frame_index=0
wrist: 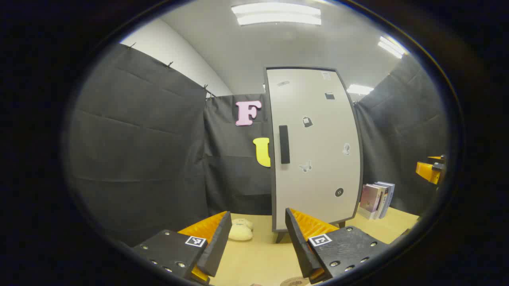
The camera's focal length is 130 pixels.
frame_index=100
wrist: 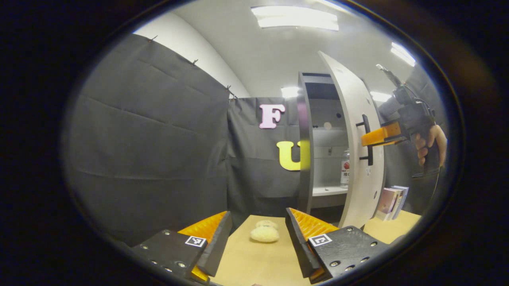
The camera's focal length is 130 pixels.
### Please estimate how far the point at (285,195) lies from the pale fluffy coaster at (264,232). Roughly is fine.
0.60 m.

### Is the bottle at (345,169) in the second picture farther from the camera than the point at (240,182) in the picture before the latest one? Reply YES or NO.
NO.

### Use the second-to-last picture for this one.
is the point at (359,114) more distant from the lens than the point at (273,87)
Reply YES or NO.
YES.

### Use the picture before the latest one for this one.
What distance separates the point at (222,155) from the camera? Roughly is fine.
1.20 m.

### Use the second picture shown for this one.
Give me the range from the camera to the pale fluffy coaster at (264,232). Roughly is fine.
0.47 m.

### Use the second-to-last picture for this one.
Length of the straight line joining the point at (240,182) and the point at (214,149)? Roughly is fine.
0.45 m.

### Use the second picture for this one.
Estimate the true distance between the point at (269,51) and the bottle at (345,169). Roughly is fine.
2.52 m.

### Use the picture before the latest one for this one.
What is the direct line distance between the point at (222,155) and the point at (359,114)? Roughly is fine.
1.75 m.

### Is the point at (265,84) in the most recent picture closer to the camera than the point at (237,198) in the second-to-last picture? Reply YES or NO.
NO.

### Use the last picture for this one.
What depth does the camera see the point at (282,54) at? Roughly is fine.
1.83 m.

